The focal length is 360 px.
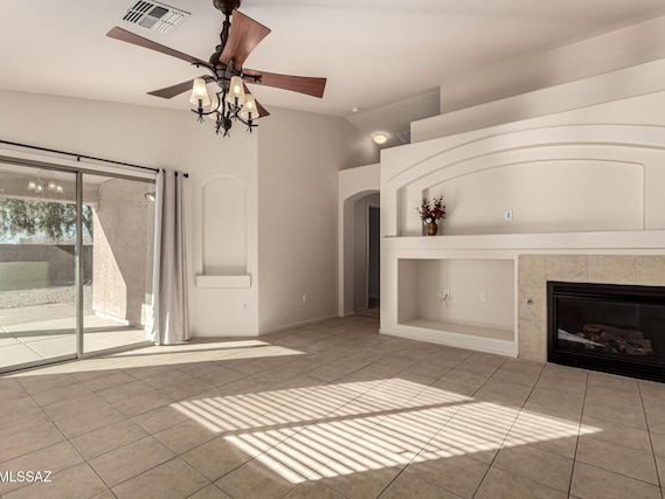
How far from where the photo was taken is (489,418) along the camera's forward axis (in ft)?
9.07

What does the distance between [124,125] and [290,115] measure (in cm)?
244

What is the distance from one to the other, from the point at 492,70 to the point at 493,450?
4764 millimetres

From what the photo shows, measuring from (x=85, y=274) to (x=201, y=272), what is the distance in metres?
1.43

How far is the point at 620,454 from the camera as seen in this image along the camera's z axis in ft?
7.53

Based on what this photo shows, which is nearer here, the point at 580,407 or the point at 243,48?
the point at 243,48

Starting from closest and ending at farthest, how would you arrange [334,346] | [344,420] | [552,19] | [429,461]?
[429,461] < [344,420] < [552,19] < [334,346]

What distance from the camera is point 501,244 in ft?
14.2

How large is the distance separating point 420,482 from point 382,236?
374 cm

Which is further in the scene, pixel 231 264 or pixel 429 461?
pixel 231 264

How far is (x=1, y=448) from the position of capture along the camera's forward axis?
7.72 feet

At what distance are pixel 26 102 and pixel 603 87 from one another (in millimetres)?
6309

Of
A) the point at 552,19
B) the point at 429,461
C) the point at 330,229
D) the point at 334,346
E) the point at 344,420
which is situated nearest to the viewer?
the point at 429,461

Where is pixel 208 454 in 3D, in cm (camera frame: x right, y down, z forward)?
(-80, 133, 230)

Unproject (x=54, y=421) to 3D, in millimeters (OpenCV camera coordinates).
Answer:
(-2159, 1333, 2721)

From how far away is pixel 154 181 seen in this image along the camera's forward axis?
4950 millimetres

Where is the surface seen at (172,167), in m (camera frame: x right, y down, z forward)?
(-2.26, -1.15, 4.99)

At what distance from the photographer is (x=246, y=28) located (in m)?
2.17

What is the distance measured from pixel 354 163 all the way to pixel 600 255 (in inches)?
175

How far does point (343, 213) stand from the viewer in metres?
6.65

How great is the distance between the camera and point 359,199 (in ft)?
24.3

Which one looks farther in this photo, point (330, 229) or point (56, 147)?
point (330, 229)

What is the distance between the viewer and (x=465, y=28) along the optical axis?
3.66 metres
